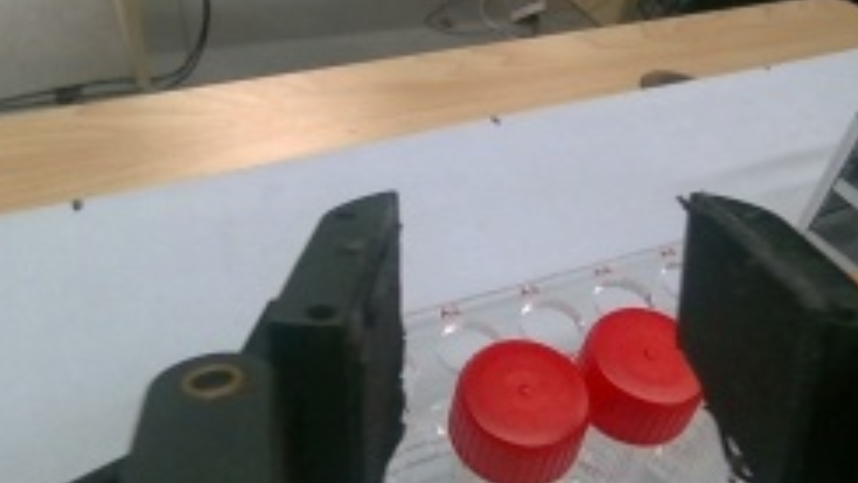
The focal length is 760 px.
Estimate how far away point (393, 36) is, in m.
1.844
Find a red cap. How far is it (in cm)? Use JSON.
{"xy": [520, 407], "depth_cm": 11.2}
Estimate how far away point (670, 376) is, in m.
0.120
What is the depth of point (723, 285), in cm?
9.3
